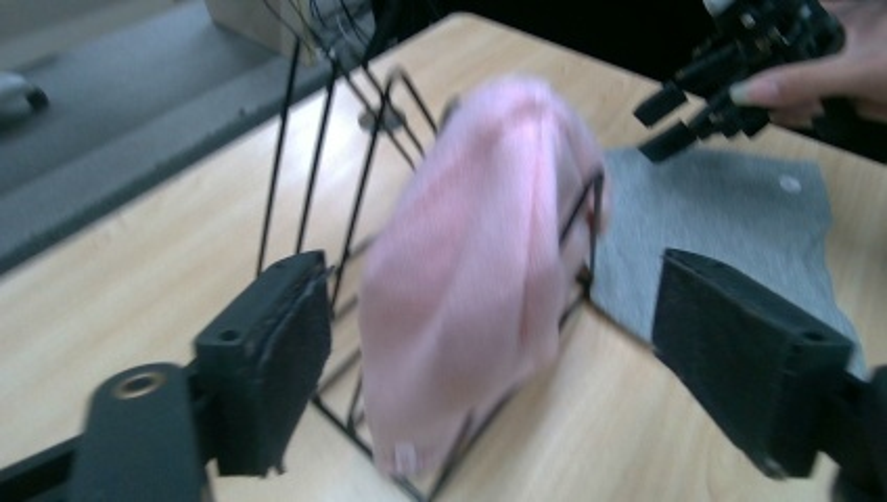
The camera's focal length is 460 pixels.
Edge to edge, the pink hat seen at column 469, row 268 spans 7.0cm.
Measured from the camera, the pink hat seen at column 469, row 268 is 14.9cm away.
